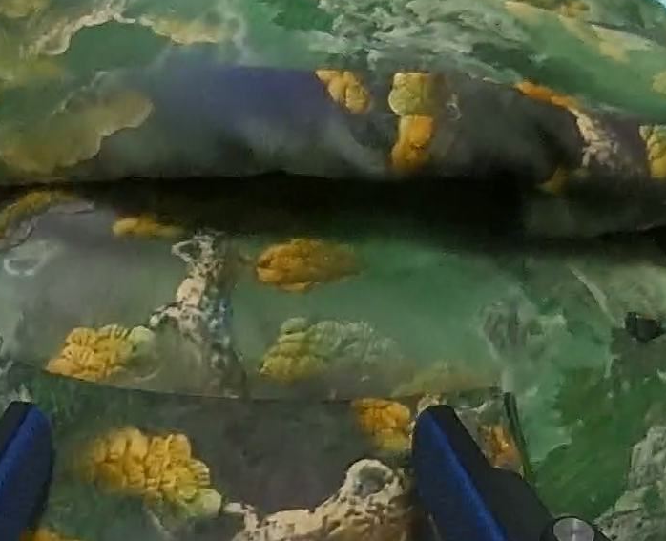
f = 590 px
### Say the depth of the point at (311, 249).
6.7 in.

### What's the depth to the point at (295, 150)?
6.6 in.

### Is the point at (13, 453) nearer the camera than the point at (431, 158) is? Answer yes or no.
Yes.

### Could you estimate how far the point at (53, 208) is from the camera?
6.4 in.

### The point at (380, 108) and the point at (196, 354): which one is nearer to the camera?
The point at (196, 354).

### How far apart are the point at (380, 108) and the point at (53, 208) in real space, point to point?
4.0 in.

